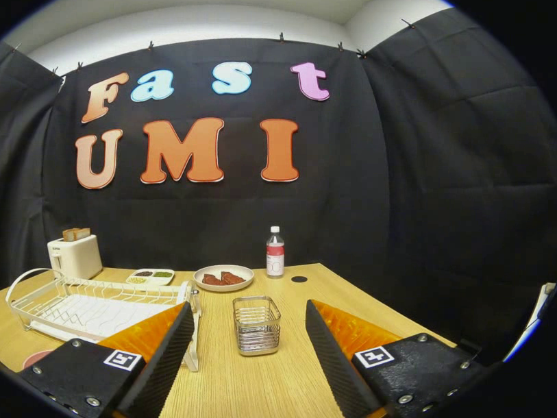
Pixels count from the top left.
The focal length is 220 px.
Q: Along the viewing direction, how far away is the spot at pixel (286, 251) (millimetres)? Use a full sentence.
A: The camera sees the spot at pixel (286, 251) at a depth of 912 mm.
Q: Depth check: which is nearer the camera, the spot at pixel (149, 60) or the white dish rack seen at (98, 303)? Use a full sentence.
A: Looking at the spot at pixel (149, 60) and the white dish rack seen at (98, 303), what sits nearer the lens is the white dish rack seen at (98, 303).
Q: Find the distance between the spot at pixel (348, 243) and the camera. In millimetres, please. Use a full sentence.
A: The spot at pixel (348, 243) lies at roughly 952 mm from the camera.
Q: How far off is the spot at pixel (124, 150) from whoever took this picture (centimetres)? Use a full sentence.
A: The spot at pixel (124, 150) is at a depth of 76.9 cm.
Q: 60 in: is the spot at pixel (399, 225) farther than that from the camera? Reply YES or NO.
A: NO
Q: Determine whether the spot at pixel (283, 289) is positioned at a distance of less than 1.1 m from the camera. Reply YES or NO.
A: YES
